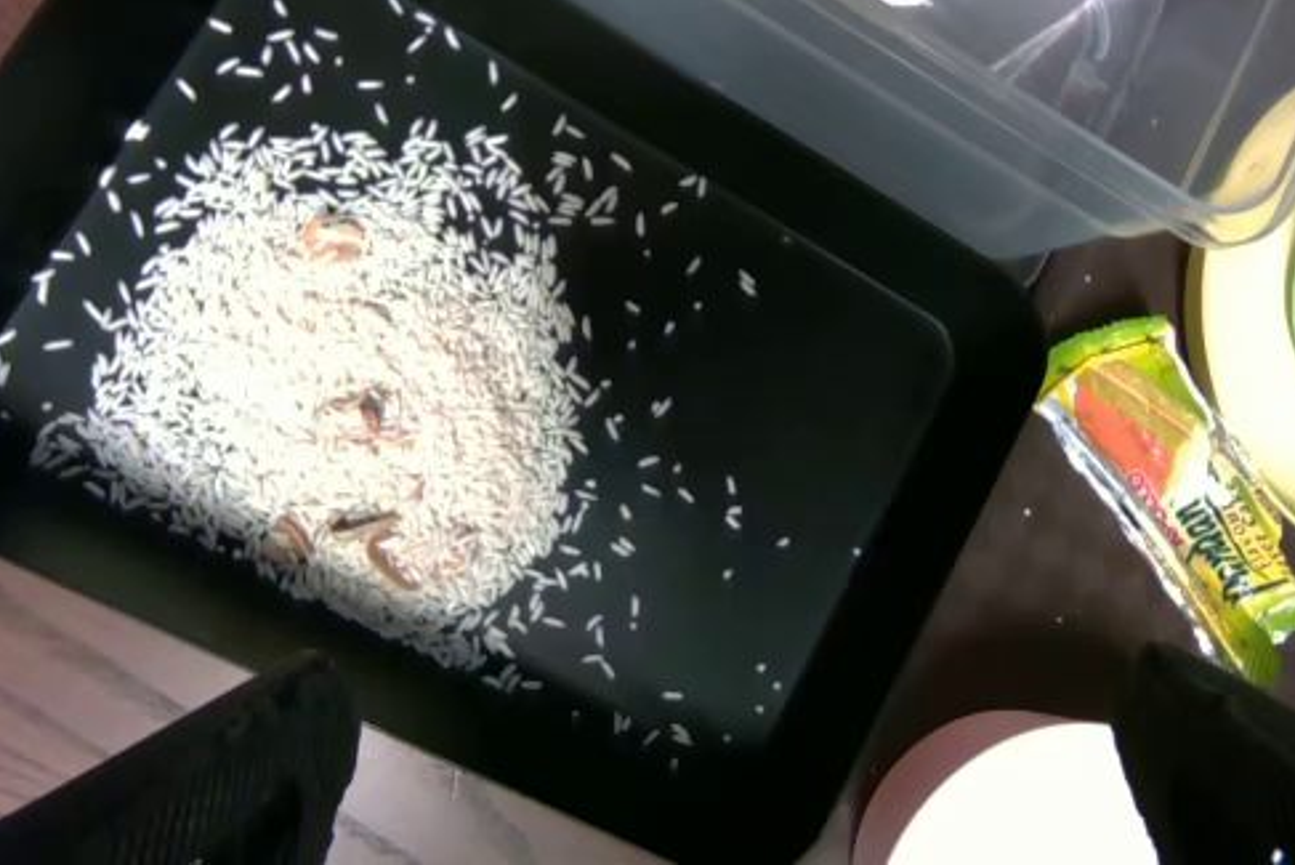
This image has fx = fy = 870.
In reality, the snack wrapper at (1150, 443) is 5 centimetres wide.
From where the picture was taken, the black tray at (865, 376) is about 28 centimetres away.
